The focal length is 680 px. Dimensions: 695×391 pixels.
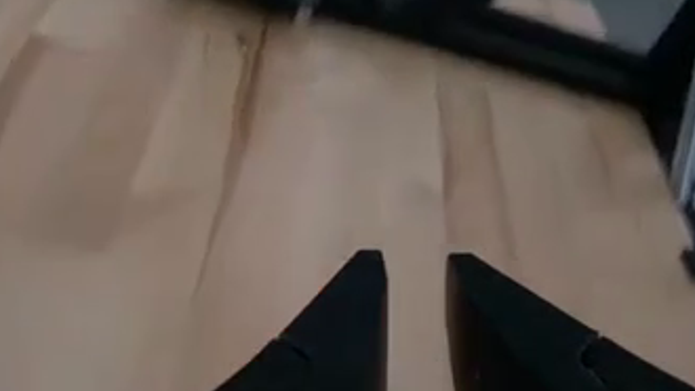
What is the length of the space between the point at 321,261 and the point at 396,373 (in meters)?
0.07

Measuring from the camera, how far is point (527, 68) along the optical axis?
0.57 meters

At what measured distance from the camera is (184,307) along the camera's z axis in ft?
1.08

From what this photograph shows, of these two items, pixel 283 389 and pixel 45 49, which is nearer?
pixel 283 389

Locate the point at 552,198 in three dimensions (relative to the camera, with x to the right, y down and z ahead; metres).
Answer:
(0.144, 0.002, 0.476)

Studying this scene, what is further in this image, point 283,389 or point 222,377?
point 222,377

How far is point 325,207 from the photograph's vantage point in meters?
0.40

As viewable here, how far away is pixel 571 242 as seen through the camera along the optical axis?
1.472 ft

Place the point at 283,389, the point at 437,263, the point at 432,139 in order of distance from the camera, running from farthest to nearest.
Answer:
the point at 432,139
the point at 437,263
the point at 283,389

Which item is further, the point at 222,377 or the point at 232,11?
the point at 232,11

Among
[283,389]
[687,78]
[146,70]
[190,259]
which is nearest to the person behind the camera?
[283,389]

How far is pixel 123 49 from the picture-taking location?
1.465ft

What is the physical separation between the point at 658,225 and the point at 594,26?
26.1 centimetres

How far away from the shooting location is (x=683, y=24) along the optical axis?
21.31 inches

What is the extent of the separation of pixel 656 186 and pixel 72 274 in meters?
0.42

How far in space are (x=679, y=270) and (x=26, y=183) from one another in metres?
0.41

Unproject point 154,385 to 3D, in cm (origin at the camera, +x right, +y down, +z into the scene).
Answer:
(-8.4, 8.3, 30.0)

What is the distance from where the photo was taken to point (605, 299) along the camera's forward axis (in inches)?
16.64

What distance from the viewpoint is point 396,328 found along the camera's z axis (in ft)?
1.18

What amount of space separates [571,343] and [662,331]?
390mm

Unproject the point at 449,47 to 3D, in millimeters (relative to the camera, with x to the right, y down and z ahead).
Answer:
(85, -123, 561)

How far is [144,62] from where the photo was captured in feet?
1.46

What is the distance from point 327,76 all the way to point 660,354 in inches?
11.17
